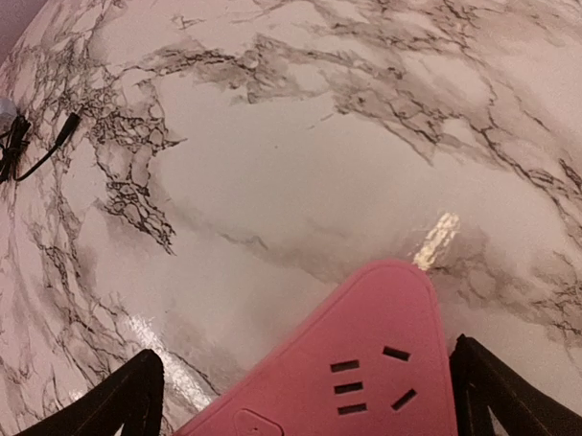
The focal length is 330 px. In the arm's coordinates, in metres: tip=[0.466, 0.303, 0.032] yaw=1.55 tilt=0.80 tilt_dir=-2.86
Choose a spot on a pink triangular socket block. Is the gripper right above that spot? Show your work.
Pink triangular socket block: at (362, 369)
Spot straight below the gripper: (302, 371)
Gap right in the picture ≈ 0.019 m
Gap up in the picture ≈ 0.003 m
Picture right, in the arm's axes = (cos(yaw), sin(yaw)) = (cos(1.55), sin(1.55)) = (0.021, 1.000)
Picture up, in the arm's axes = (-sin(yaw), cos(yaw)) = (-1.000, 0.021)
Move = gap right × picture right + gap up × picture up = 0.019 × (0.021, 1.000) + 0.003 × (-1.000, 0.021) = (-0.003, 0.019) m
Goal = tip + move = (0.466, 0.303) + (-0.003, 0.019) = (0.463, 0.322) m
Distance to move = √((-0.003)² + 0.019²) = 0.019 m
Lined up (within 0.02 m)? 0.019 < 0.02, so yes
